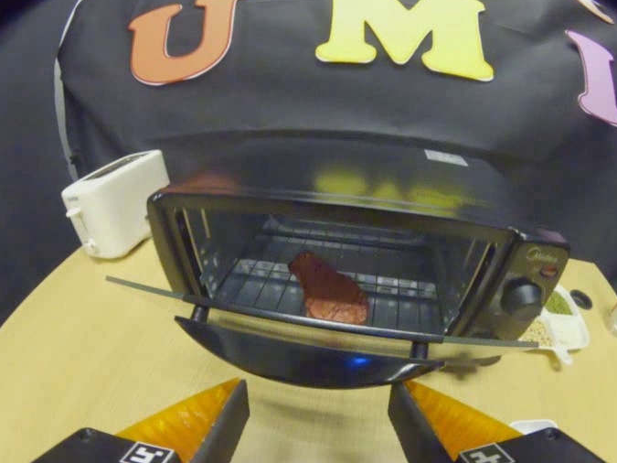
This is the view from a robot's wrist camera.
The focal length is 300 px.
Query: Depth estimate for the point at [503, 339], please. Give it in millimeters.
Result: about 211 mm
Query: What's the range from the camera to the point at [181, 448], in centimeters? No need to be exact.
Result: about 7 cm
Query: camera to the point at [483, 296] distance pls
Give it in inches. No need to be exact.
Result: about 8 in
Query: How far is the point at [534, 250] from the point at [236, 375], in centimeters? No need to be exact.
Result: about 30 cm
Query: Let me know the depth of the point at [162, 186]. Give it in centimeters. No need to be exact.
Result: about 54 cm
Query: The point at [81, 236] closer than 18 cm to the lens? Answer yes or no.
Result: no
